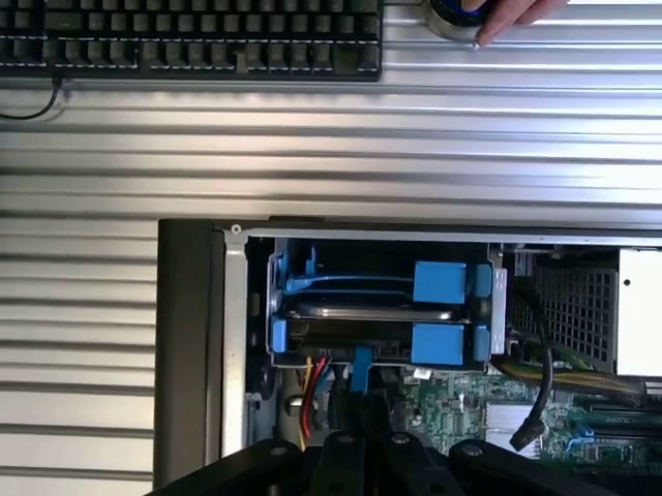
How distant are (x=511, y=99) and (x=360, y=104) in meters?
0.139

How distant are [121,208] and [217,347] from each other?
245 millimetres

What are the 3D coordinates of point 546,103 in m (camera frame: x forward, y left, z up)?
(0.370, -0.198, 0.137)

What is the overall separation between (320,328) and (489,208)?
0.230m

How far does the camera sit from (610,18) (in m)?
0.368

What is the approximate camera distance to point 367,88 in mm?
374

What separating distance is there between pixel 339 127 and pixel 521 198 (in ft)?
0.588

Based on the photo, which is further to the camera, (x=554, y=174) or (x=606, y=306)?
(x=554, y=174)

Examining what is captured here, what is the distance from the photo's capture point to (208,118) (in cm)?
37.8

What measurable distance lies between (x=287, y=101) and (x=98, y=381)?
318 millimetres

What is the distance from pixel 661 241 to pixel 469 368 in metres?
0.111

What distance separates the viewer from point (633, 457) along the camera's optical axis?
0.341 m

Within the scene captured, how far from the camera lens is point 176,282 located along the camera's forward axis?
0.663 feet

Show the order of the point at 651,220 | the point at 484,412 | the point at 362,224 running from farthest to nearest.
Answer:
the point at 651,220 → the point at 484,412 → the point at 362,224

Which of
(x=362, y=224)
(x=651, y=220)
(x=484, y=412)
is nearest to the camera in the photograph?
(x=362, y=224)

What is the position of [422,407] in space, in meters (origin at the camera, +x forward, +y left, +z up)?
(0.348, -0.079, -0.133)

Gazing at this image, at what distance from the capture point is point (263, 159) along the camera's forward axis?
377 millimetres

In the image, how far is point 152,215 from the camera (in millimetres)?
380

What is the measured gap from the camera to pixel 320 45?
33.8 centimetres

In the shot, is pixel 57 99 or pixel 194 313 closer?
pixel 194 313

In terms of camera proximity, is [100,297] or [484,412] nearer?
[484,412]

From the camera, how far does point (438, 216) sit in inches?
14.68

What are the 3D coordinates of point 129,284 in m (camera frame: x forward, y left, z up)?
(0.381, 0.189, -0.030)
